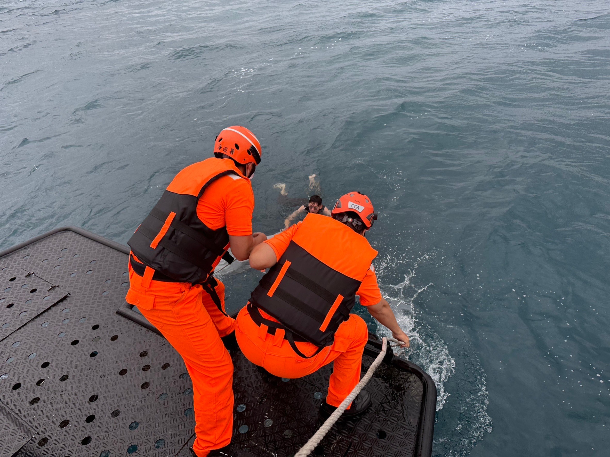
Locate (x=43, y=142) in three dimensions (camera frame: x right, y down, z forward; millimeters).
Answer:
(-8620, -2852, 10766)

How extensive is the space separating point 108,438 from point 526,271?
6.20m

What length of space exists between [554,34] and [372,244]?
57.1 feet

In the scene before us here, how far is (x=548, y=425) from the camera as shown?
3.71m

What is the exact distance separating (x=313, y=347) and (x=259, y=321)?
468 mm

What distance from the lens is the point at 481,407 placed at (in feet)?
12.8

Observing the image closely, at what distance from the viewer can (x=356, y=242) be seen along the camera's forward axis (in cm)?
257

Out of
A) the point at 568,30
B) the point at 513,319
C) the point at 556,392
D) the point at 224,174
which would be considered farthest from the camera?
the point at 568,30

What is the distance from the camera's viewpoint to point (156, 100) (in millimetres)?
12961

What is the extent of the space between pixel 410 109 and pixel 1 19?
35.7 m

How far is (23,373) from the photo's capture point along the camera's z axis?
3.39 m

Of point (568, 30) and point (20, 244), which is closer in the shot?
point (20, 244)

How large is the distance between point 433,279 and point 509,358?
1572 millimetres

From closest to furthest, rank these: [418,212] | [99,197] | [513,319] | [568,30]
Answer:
[513,319]
[418,212]
[99,197]
[568,30]

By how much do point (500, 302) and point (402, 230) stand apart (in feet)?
7.18

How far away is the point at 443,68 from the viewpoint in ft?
45.1

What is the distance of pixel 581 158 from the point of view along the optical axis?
782cm

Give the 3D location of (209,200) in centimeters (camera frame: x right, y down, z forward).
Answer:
(-75, -22, 255)

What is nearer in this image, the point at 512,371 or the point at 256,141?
the point at 256,141

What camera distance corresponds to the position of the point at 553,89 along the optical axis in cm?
1101

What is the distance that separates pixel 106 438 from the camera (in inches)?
113

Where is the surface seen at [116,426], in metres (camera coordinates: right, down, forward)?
(-1.70, 1.79, 2.95)

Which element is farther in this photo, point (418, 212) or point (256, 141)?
point (418, 212)
